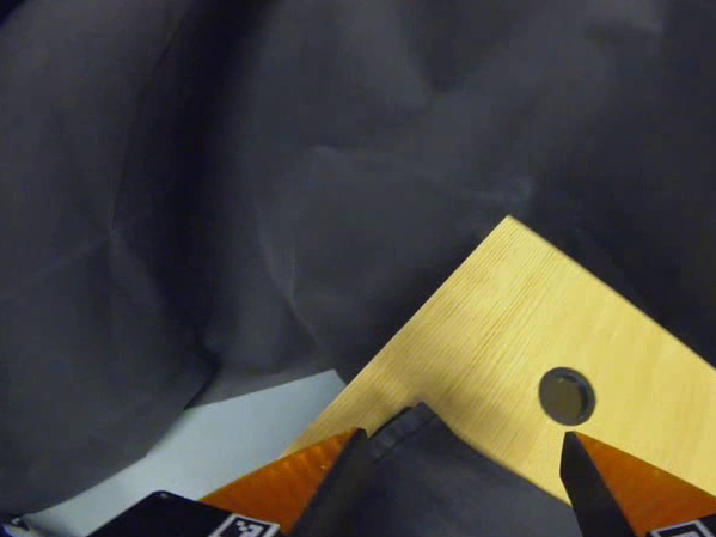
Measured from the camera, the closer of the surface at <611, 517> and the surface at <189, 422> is the surface at <611, 517>.
